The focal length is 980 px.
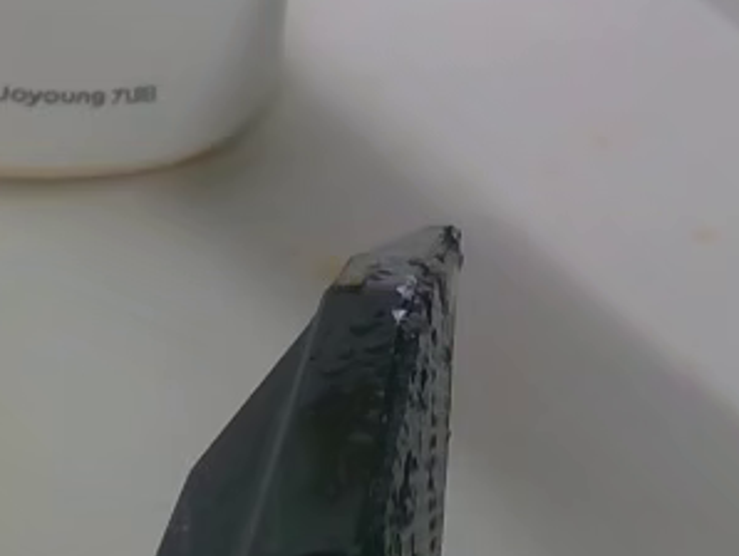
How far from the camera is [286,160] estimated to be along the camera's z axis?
0.312 meters

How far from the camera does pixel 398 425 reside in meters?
0.069

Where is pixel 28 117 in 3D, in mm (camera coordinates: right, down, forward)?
(-90, -43, 274)

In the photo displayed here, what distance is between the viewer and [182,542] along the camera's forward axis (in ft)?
0.226

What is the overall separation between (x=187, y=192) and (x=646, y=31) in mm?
234

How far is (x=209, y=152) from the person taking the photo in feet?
1.014

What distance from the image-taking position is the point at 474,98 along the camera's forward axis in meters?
0.356

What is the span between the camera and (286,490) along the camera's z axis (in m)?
0.066

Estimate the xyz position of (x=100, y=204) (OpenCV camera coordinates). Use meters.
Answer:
(-0.073, -0.021, 0.284)

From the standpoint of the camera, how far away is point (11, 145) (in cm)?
27.9

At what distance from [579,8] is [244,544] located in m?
0.393

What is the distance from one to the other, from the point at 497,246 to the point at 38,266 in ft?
0.422

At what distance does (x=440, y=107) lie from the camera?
348 mm

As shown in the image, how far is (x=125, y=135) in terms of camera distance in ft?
0.941

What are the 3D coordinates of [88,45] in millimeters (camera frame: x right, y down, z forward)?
(-72, -61, 263)
